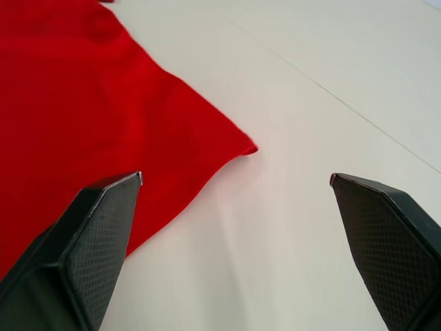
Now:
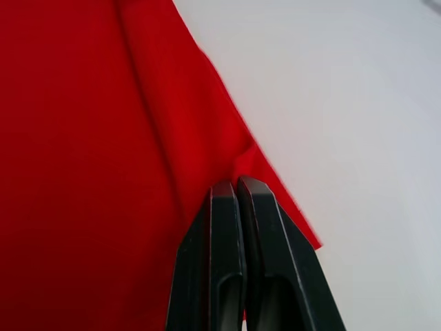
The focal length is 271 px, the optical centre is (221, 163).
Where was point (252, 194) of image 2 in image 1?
on the gripper
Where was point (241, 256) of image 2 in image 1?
on the gripper
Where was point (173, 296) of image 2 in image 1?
on the gripper
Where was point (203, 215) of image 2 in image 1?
on the gripper
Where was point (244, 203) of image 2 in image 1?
on the gripper
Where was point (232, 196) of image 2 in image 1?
on the gripper
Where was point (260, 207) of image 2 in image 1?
on the gripper
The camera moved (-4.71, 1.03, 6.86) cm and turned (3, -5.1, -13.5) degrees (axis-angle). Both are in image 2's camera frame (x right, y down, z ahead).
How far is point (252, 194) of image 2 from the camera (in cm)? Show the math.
Same point in image 1: it moves with the camera, so can't triangulate
Depth: about 7.2 cm
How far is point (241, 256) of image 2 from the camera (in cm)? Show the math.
Same point in image 1: it moves with the camera, so can't triangulate
Depth: about 5.8 cm
